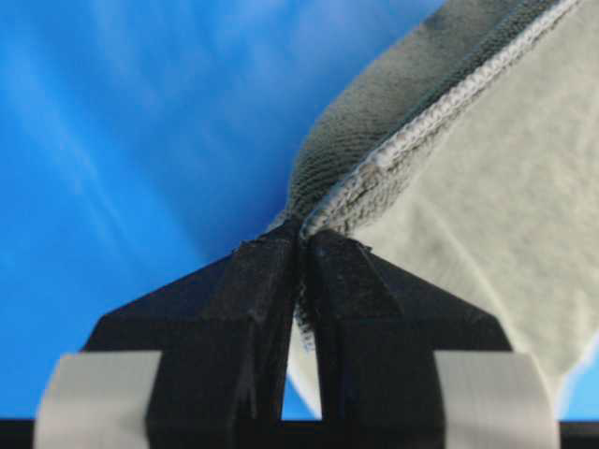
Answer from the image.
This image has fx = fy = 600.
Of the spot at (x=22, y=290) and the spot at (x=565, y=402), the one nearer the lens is the spot at (x=22, y=290).
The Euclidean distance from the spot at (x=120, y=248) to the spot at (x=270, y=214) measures 96mm.
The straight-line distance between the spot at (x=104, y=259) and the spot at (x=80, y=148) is 69mm.
